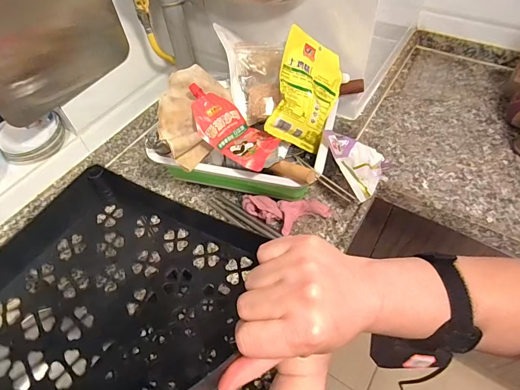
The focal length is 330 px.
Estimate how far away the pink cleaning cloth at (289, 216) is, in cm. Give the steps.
Edges: (242, 208), (331, 215)
Physical size ≈ 17.8 cm
Apparent size = √((331 − 242)² + (215 − 208)²) = 89 px
Depth = focal length × physical size / apparent size = 330 × 17.8 / 89 = 66.0 cm
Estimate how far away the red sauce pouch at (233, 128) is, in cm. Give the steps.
Edges: (189, 88), (277, 156)
Physical size ≈ 20.6 cm
Apparent size = √((277 − 189)² + (156 − 88)²) = 111 px
Depth = focal length × physical size / apparent size = 330 × 20.6 / 111 = 61.2 cm
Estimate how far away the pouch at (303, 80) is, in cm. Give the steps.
Edges: (317, 41), (291, 144)
Physical size ≈ 20.6 cm
Apparent size = √((317 − 291)² + (144 − 41)²) = 106 px
Depth = focal length × physical size / apparent size = 330 × 20.6 / 106 = 64.1 cm
